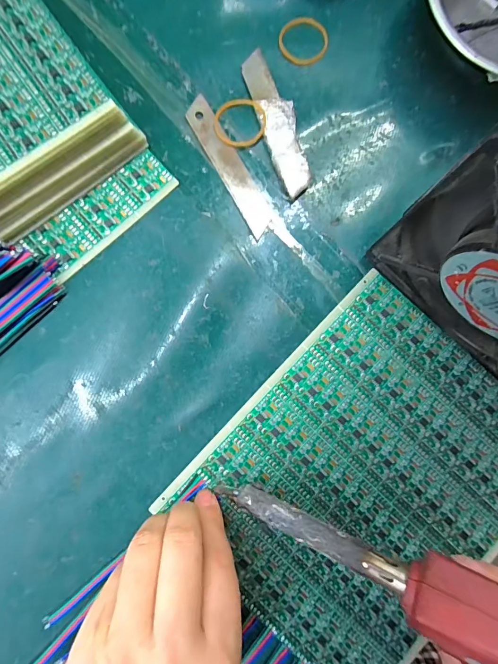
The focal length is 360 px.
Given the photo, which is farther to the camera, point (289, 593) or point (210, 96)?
point (210, 96)

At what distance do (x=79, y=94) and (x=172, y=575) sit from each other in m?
0.238

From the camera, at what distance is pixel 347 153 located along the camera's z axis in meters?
0.237

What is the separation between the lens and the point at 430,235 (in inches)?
8.03

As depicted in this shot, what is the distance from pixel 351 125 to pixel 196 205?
0.378 feet

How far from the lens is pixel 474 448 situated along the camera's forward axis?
0.710ft

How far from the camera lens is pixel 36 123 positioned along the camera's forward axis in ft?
0.632

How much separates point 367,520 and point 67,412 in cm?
18.8

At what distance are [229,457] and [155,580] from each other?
0.074 metres

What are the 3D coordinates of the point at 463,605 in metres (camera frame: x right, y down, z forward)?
(0.080, 0.102, 0.135)

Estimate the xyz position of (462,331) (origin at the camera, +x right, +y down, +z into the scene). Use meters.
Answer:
(0.129, 0.000, 0.220)

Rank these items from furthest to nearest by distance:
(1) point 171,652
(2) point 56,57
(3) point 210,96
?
(3) point 210,96
(2) point 56,57
(1) point 171,652

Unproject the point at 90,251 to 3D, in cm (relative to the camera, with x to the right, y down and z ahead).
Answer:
(-9.7, -5.0, 22.3)

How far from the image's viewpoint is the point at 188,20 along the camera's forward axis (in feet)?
0.790

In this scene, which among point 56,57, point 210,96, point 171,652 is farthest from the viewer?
point 210,96

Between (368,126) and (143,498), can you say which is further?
(368,126)

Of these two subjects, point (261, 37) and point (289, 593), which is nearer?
point (289, 593)

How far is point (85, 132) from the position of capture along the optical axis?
0.648 ft

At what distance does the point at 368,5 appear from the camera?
0.811ft

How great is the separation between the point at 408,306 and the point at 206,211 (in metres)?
0.138

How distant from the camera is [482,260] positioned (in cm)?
15.8

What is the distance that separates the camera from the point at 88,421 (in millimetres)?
216

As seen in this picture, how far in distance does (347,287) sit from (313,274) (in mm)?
23
